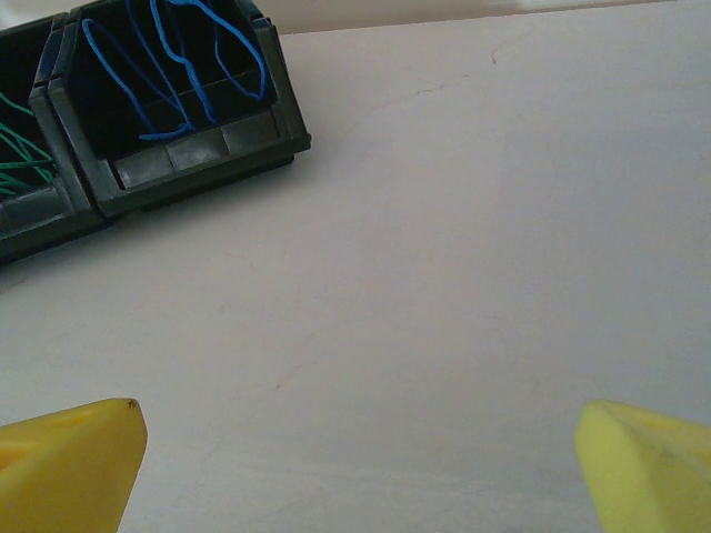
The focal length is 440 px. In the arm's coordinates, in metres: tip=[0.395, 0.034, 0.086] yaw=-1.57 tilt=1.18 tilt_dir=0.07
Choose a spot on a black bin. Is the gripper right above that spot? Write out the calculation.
Black bin: at (212, 148)
Going straight down, the gripper lands at: (388, 502)
Gap right in the image ~ -0.086 m
Gap up in the image ~ 0.168 m
Image right, in the arm's axes = (cos(yaw), sin(yaw)) = (cos(-1.57), sin(-1.57)) = (0.001, -1.000)
Image up, in the arm's axes = (-sin(yaw), cos(yaw)) = (1.000, 0.001)
Move = gap right * image right + gap up * image up = -0.086 * (0.001, -1.000) + 0.168 * (1.000, 0.001) = (0.168, 0.086) m
Goal = tip + move = (0.395, 0.034) + (0.168, 0.086) = (0.563, 0.120) m
Distance to move = sqrt(0.168**2 + 0.086**2) = 0.189 m
Lined up (within 0.02 m)? 0.189 >= 0.02, so no
